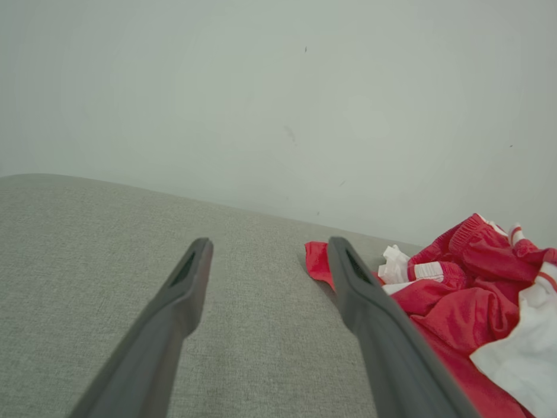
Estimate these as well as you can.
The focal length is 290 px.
<question>whether the point at [496, 364] is farther from the viewer than the point at [425, 208]
True or false?</question>
<answer>False</answer>
<question>If you stretched a string from the point at [496, 364] straight to the point at [425, 208], how long would it be?</question>
<answer>Around 597 millimeters</answer>
<question>i need the depth for the point at [450, 290]</question>
<answer>Around 258 millimeters</answer>
<question>Which sits in front relative to the camera, the point at [148, 233] or the point at [166, 105]?</question>
<answer>The point at [148, 233]</answer>
<question>What's the camera's distance to the point at [10, 220]?</question>
<answer>Around 252 millimeters</answer>
<question>Distance of the point at [316, 36] from the lens?</question>
<answer>Around 517 millimeters</answer>
<question>Straight-line distance, the point at [166, 105] to the point at [10, 220]?</question>
<answer>Around 353 millimeters</answer>
